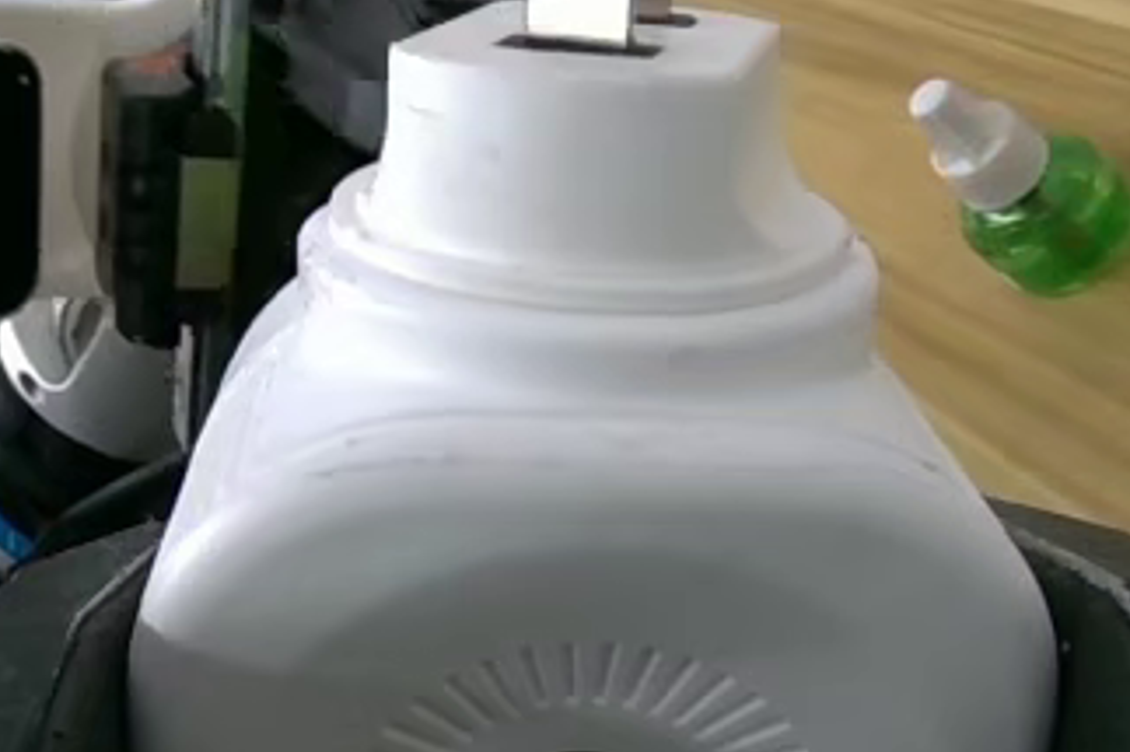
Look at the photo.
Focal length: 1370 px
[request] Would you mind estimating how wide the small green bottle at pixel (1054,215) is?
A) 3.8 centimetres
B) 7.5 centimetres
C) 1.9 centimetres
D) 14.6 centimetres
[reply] A)
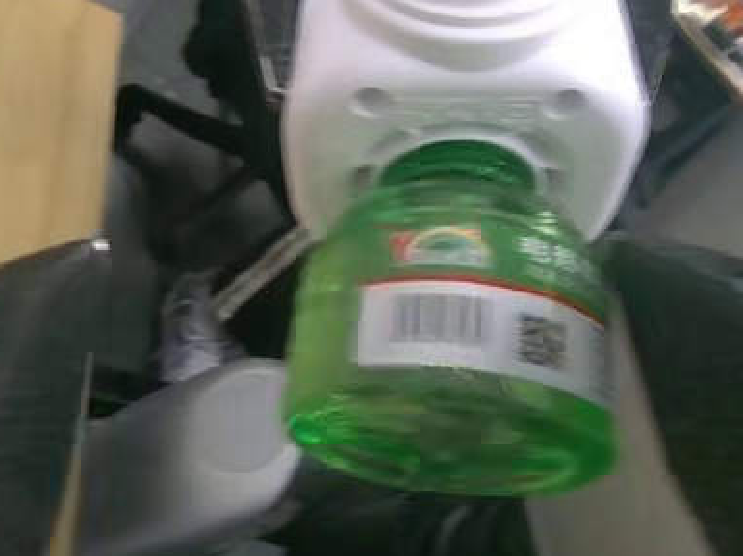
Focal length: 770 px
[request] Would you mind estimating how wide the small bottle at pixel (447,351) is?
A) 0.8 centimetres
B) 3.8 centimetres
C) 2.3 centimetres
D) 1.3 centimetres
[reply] B)
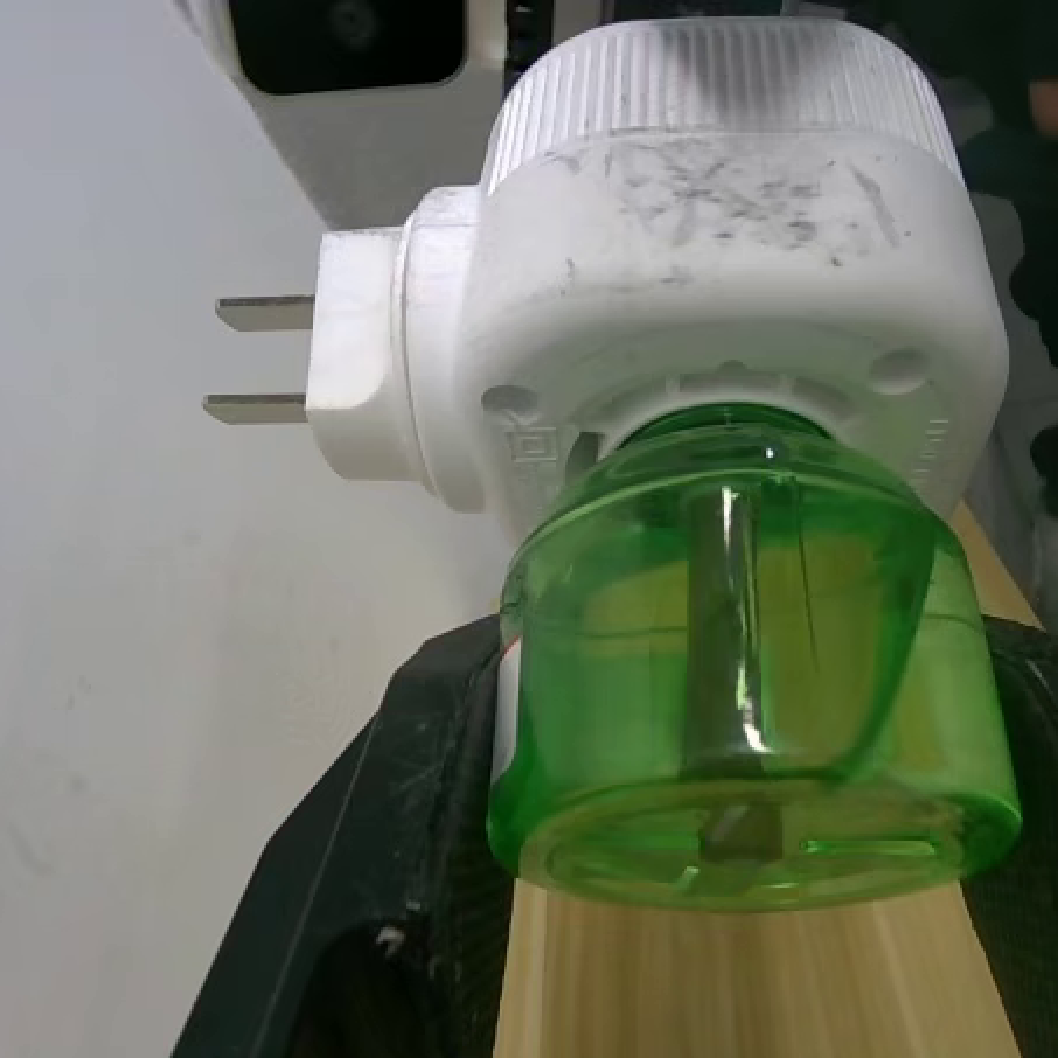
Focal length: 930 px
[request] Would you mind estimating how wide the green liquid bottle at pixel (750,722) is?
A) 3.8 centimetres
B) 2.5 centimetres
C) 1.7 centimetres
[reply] A)
